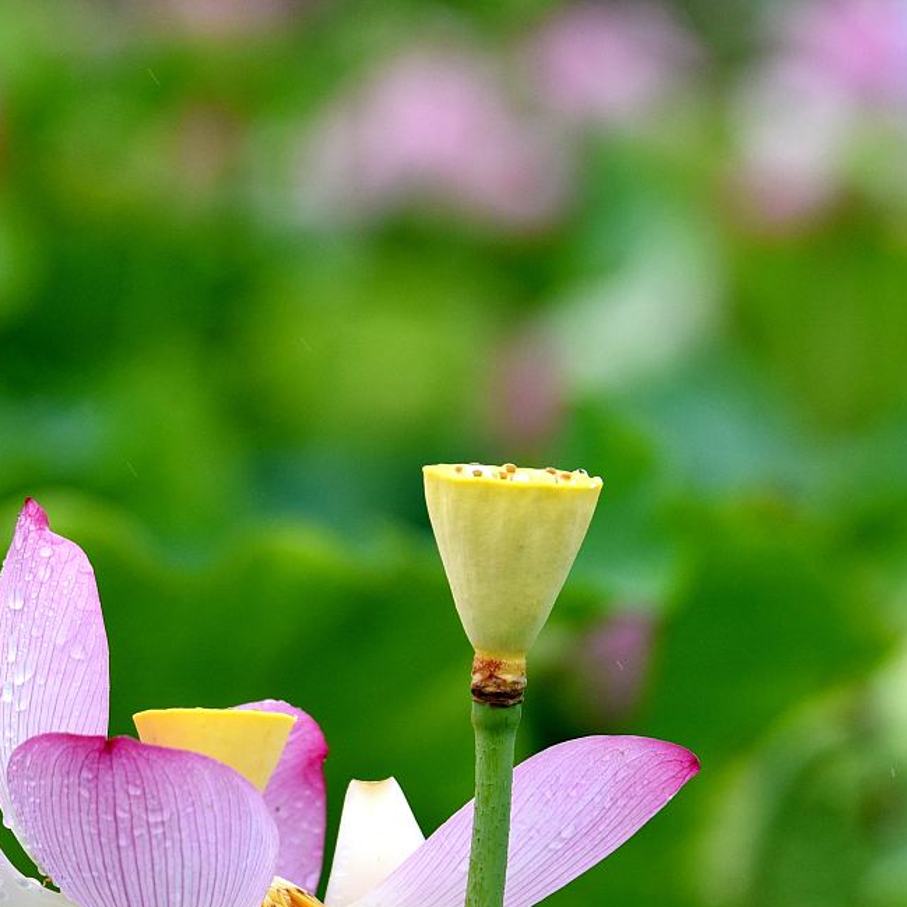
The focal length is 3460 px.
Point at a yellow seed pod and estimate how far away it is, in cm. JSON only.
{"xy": [506, 554], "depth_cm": 76.4}
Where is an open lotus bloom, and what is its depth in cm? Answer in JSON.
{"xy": [154, 904], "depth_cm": 80.3}
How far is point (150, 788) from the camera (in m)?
0.787
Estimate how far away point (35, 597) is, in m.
0.850
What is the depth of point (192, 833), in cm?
79.0
